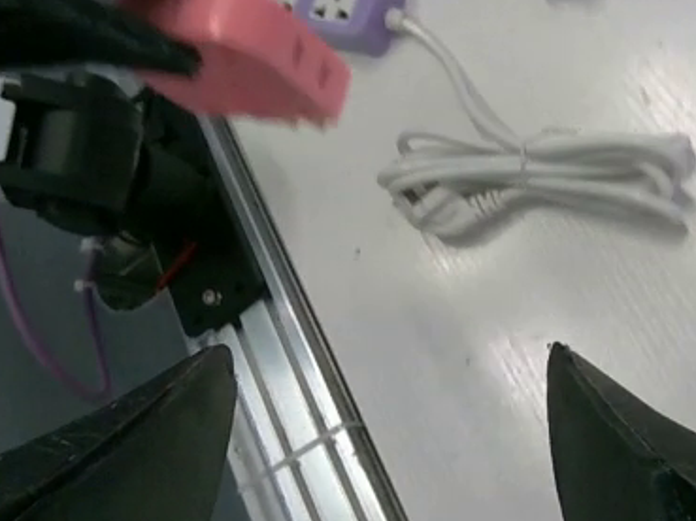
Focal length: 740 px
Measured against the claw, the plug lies left.
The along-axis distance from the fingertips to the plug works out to 0.08m.
